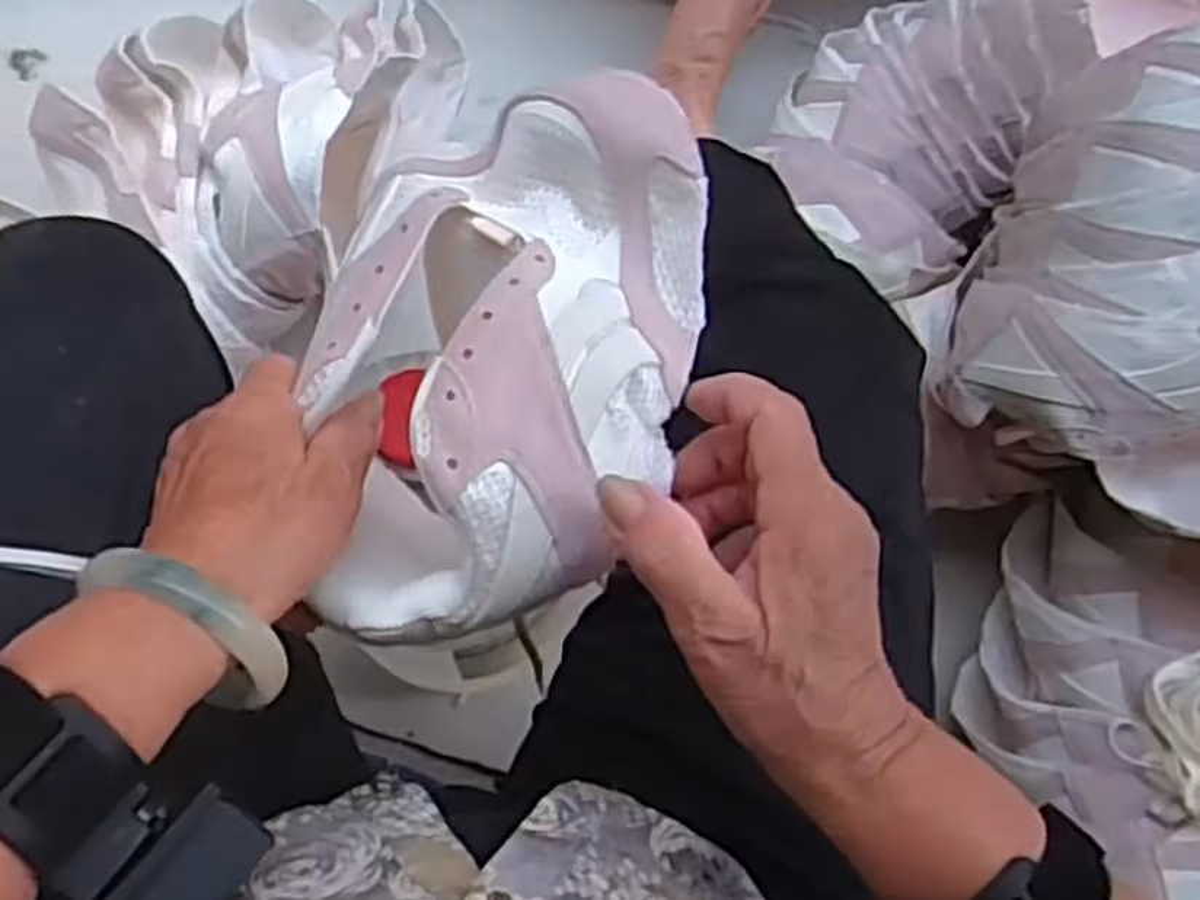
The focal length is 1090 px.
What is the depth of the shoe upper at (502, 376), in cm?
37.6
